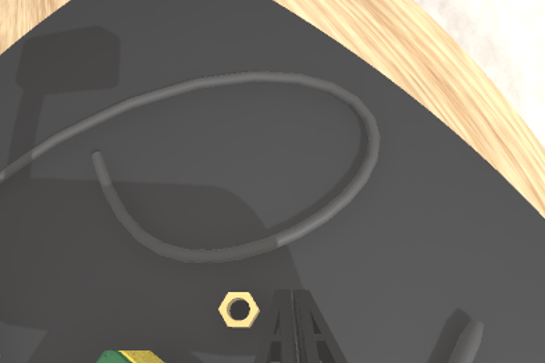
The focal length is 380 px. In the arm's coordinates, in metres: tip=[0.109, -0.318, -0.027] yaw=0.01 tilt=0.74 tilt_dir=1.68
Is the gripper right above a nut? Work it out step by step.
Nut: at (231, 301)
Spot straight below the gripper: (291, 301)
Gap right in the image ≈ -0.022 m
Gap up in the image ≈ 0.000 m
Image right, in the arm's axes = (cos(yaw), sin(yaw)) = (cos(0.01), sin(0.01)) = (1.000, 0.010)
Image up, in the arm's axes = (-sin(yaw), cos(yaw)) = (-0.010, 1.000)
Move = gap right × image right + gap up × image up = -0.022 × (1.000, 0.010) + 0.000 × (-0.010, 1.000) = (-0.022, 0.000) m
Goal = tip + move = (0.109, -0.318) + (-0.022, 0.000) = (0.087, -0.318) m
Length of the move = √((-0.022)² + 0.000²) = 0.022 m
Lined up (within 0.02 m)? 0.022 ≥ 0.02, so no
